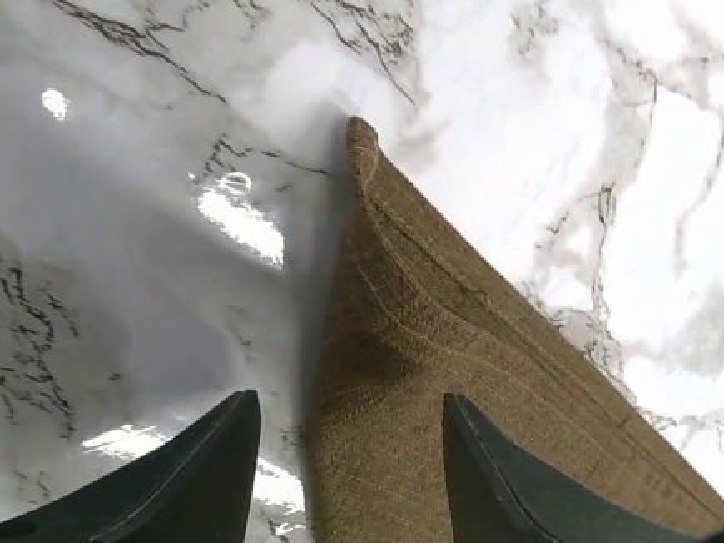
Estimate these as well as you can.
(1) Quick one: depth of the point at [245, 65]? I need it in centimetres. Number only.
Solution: 13.8
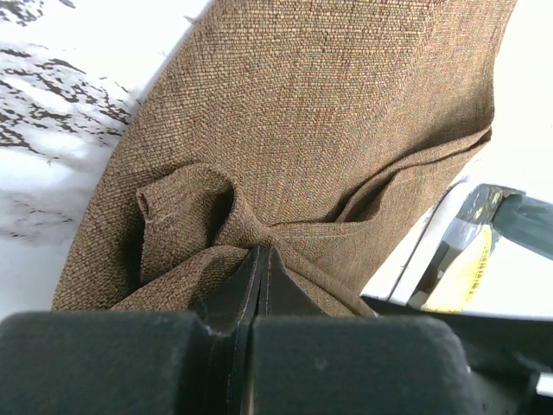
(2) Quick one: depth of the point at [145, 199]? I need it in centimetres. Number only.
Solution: 9.5
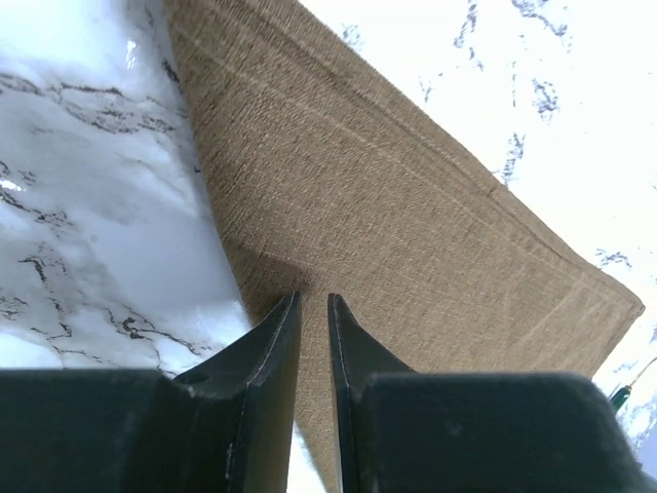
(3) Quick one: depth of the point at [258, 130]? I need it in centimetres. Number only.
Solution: 12.3
